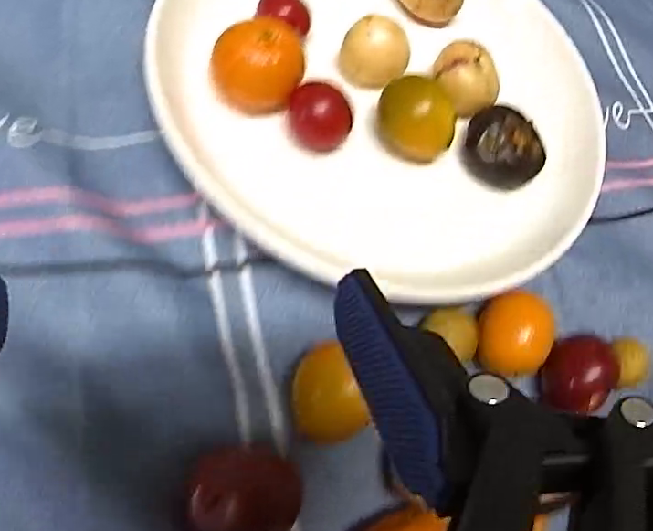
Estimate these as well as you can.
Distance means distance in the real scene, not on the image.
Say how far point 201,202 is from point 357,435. 126 millimeters
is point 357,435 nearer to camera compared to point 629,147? yes
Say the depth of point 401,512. 205 millimeters
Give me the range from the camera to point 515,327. 234 millimeters
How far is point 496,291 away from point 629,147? 178 millimeters
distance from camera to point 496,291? 233 millimeters
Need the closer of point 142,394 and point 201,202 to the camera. point 142,394
